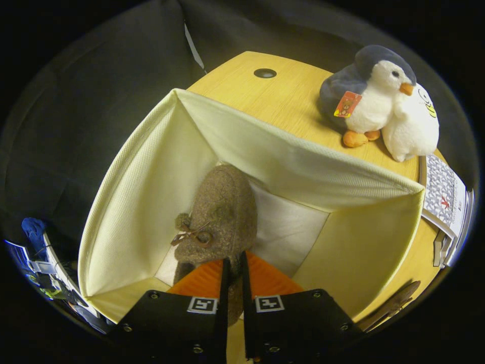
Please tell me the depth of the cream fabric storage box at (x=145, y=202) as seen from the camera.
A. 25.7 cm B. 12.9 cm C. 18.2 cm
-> B. 12.9 cm
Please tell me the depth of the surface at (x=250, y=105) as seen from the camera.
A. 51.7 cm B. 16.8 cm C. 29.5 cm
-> C. 29.5 cm
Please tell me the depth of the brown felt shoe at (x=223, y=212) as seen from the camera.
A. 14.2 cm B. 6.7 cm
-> A. 14.2 cm
